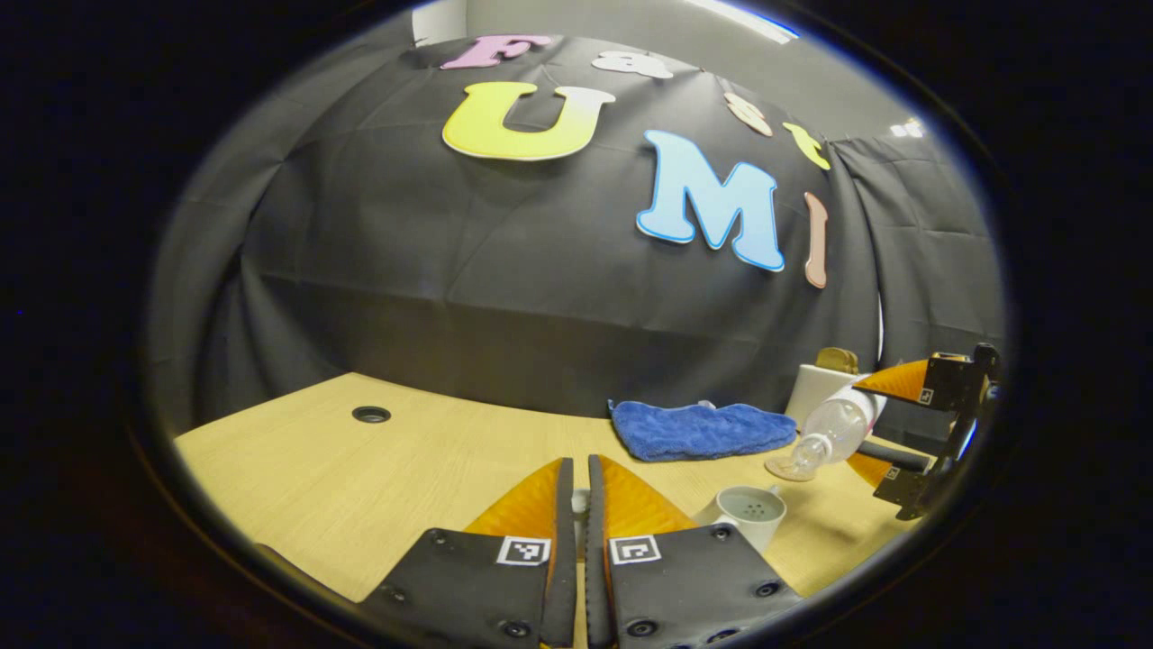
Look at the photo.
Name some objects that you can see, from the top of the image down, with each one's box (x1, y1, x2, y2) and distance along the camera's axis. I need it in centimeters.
1. blue letter M: [637, 130, 785, 271], 48.8 cm
2. blue towel: [608, 400, 796, 462], 41.1 cm

